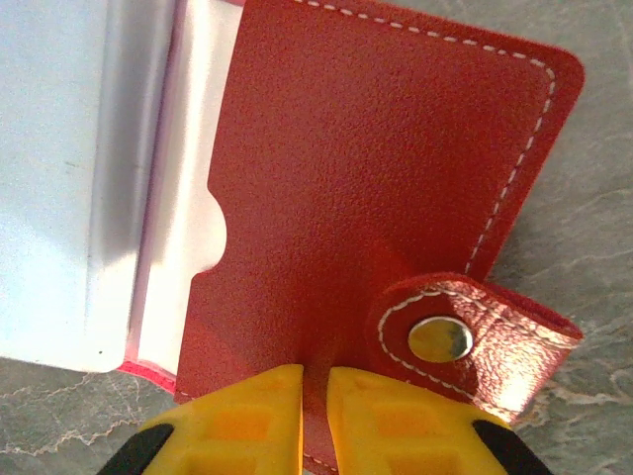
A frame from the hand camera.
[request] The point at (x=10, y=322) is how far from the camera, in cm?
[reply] 9.4
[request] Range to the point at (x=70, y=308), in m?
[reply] 0.091
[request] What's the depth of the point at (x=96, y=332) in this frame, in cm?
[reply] 9.3
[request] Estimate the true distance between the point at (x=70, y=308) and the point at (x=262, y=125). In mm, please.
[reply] 63
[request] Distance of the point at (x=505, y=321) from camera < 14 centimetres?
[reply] Yep.
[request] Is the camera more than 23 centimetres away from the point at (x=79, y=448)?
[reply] Nope.
